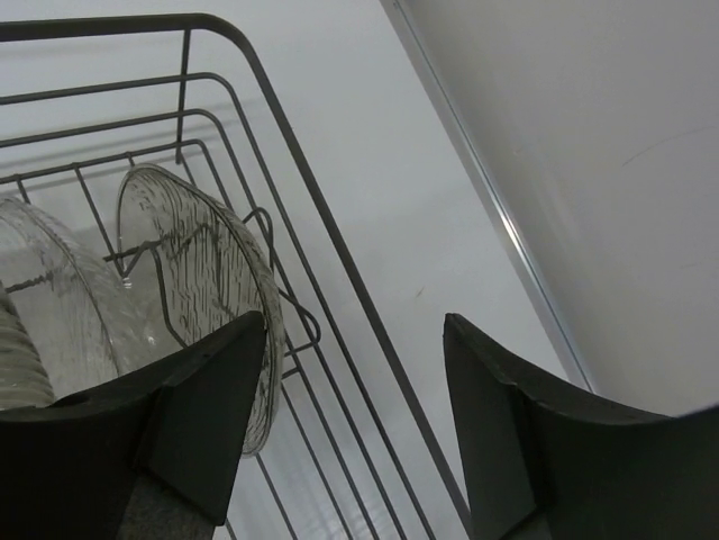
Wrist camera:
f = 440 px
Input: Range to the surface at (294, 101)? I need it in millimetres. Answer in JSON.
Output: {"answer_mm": 364}
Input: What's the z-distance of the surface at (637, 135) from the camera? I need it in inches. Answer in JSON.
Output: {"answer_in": 14.5}
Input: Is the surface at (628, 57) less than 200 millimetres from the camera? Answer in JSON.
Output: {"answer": false}
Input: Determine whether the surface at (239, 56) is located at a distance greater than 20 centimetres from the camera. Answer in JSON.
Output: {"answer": true}
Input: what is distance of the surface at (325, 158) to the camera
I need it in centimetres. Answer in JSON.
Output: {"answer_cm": 36.4}
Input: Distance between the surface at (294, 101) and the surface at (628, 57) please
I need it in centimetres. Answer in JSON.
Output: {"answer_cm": 27.5}
